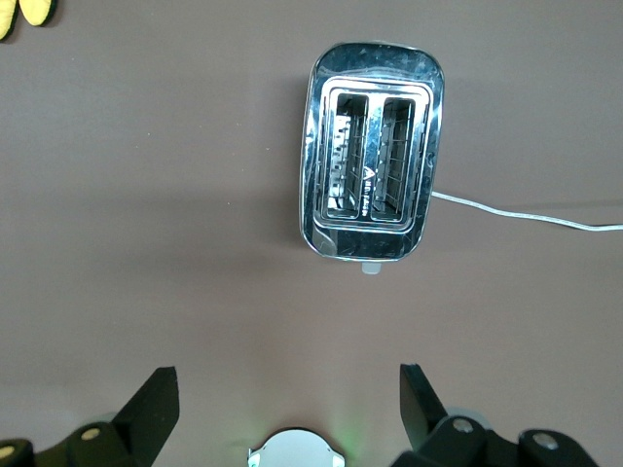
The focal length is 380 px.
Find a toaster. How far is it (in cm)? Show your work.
Pixel: (372, 193)
Edges: (357, 260), (381, 42)
Size in pixels = sqrt((381 - 357)^2 + (260 - 42)^2) = 219 px
Physical size ≈ 24.5 cm
Depth = focal length * physical size / size in pixels = 380 * 24.5 / 219 = 42.5 cm
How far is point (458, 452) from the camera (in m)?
0.093
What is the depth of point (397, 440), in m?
0.734
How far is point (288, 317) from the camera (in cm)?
67.3
